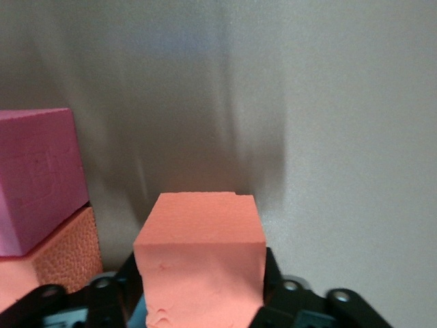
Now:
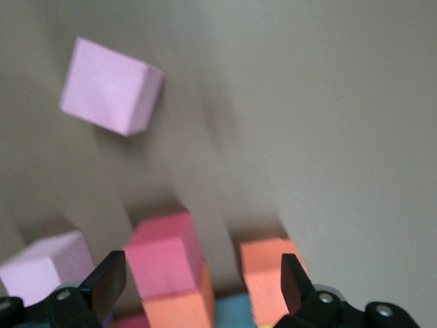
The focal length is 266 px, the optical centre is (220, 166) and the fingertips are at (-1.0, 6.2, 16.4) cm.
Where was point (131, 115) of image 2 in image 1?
out of view
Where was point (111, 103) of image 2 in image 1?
out of view
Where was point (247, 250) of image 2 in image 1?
[166, 202]
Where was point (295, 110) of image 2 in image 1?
out of view
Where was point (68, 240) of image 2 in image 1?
out of view
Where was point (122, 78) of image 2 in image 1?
out of view
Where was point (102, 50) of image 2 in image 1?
out of view
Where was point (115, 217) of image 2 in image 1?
out of view
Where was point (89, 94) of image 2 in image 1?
out of view
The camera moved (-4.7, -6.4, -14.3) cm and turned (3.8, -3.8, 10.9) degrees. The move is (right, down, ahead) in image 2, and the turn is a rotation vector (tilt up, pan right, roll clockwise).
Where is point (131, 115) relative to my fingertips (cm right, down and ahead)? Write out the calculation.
In image 1: out of view, so can't triangulate
Estimated depth ~ 22.8 cm
Right of the camera = (x - centre x) * depth / focal length = (131 - 220) * 22.8 / 266 = -7.6 cm
Down from the camera = (y - centre y) * depth / focal length = (115 - 166) * 22.8 / 266 = -4.4 cm
From the fingertips = (right, down, depth) - fingertips = (-7.6, -4.4, 22.8) - (-1.0, 6.2, 16.4) = (-6.6, -10.6, 6.4) cm
Would the fingertips close on that exact spot? no
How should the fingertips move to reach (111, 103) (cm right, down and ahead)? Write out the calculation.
In image 1: out of view, so can't triangulate
Estimated depth ~ 22.5 cm
Right of the camera = (x - centre x) * depth / focal length = (111 - 220) * 22.5 / 266 = -9.2 cm
Down from the camera = (y - centre y) * depth / focal length = (103 - 166) * 22.5 / 266 = -5.3 cm
From the fingertips = (right, down, depth) - fingertips = (-9.2, -5.3, 22.5) - (-1.0, 6.2, 16.4) = (-8.2, -11.5, 6.1) cm
Would the fingertips close on that exact spot? no
